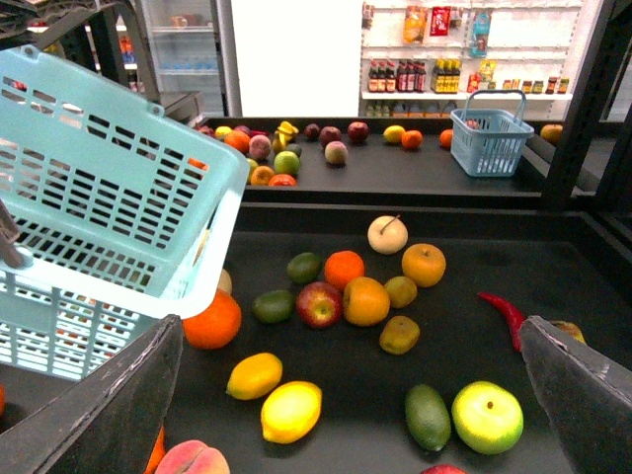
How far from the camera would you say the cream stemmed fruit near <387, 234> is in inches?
Maybe 34.7 in.
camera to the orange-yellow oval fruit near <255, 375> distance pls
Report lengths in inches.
About 22.2 in.
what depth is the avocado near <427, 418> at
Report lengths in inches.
It's 19.7 in away.
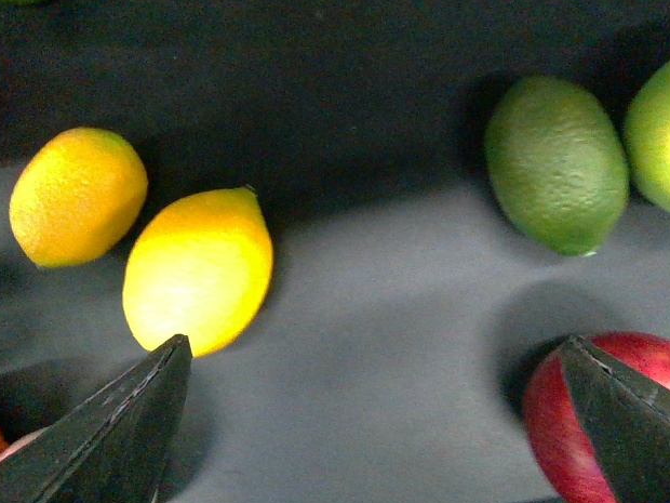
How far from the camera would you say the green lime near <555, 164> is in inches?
Maybe 7.2 in.
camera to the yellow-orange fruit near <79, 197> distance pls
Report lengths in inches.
About 8.0 in.
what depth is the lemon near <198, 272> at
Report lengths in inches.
It's 7.3 in away.
